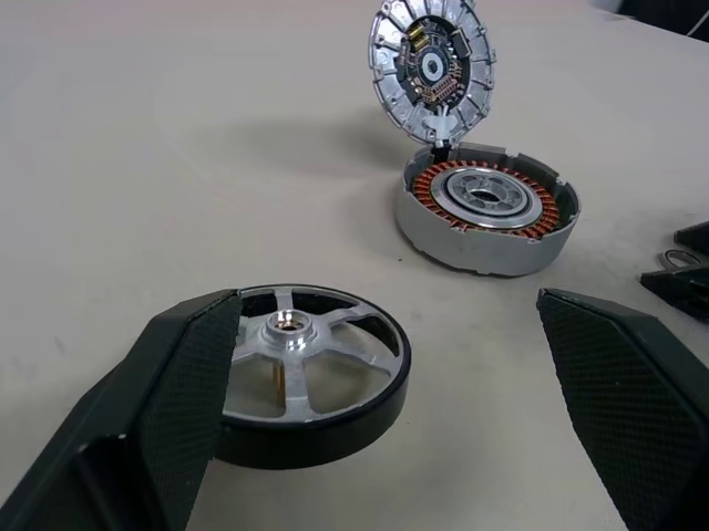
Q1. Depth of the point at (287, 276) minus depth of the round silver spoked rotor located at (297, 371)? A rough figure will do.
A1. Looks like 65 millimetres.

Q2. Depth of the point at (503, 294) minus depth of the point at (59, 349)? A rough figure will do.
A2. Looks like 48 millimetres.

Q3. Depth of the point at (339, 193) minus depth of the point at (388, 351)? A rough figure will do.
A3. Looks like 88 millimetres.

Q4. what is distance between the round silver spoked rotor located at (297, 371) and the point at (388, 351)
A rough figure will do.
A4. My estimate is 47 millimetres.

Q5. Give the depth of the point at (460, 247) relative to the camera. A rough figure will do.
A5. Maybe 205 millimetres.

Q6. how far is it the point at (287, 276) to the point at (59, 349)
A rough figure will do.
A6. Looks like 93 millimetres.

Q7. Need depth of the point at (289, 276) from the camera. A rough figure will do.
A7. It's about 202 millimetres away.

